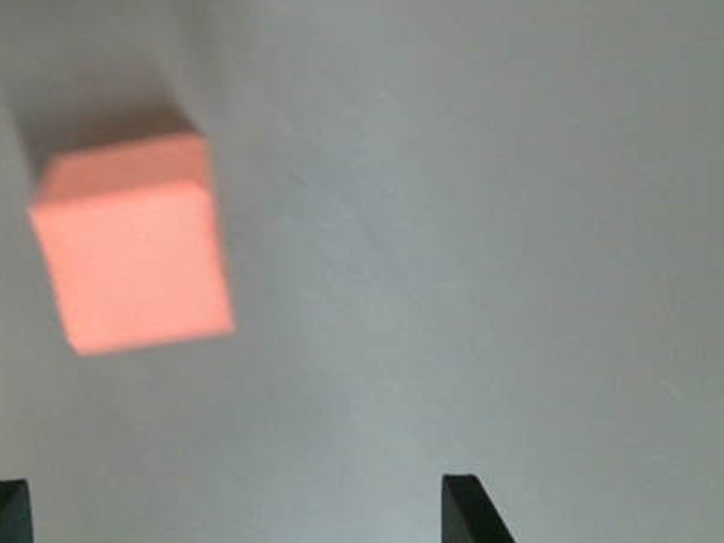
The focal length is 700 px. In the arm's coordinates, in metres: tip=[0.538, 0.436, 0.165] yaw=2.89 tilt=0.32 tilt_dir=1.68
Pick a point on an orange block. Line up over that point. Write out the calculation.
Orange block: at (124, 222)
Going straight down, the gripper lands at: (218, 298)
Gap right in the picture ≈ -0.031 m
Gap up in the picture ≈ 0.030 m
Picture right, in the arm's axes = (cos(yaw), sin(yaw)) = (cos(2.89), sin(2.89)) = (-0.969, 0.249)
Picture up, in the arm's axes = (-sin(yaw), cos(yaw)) = (-0.249, -0.969)
Move = gap right × picture right + gap up × picture up = -0.031 × (-0.969, 0.249) + 0.030 × (-0.249, -0.969) = (0.023, -0.037) m
Target = tip + move = (0.538, 0.436) + (0.023, -0.037) = (0.561, 0.399) m
Length of the move = √(0.023² + (-0.037)²) = 0.044 m
Already lined up (within 0.02 m)? 0.044 ≥ 0.02, so no
